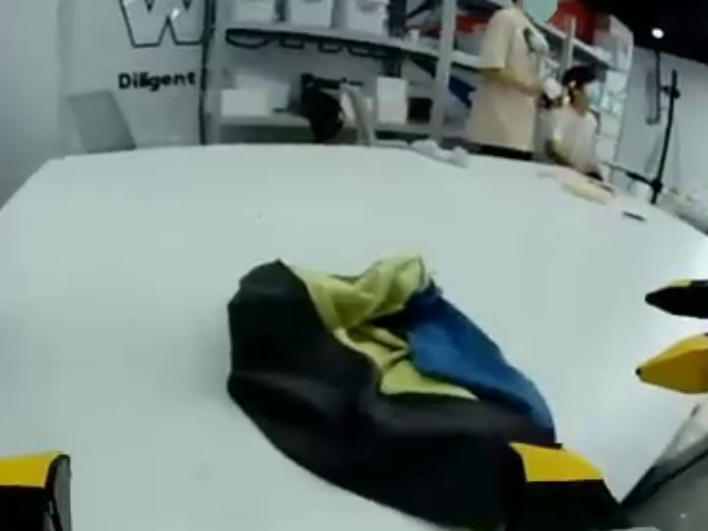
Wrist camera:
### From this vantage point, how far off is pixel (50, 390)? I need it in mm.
Roughly 242 mm.

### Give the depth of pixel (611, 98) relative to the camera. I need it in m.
Pixel (611, 98) sits about 3.685 m away.

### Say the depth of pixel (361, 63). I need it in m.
The depth is 2.887 m.

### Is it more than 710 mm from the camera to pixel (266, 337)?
no

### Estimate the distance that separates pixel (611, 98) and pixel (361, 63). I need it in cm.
It comes to 306.9 cm.

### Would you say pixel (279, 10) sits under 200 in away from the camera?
yes

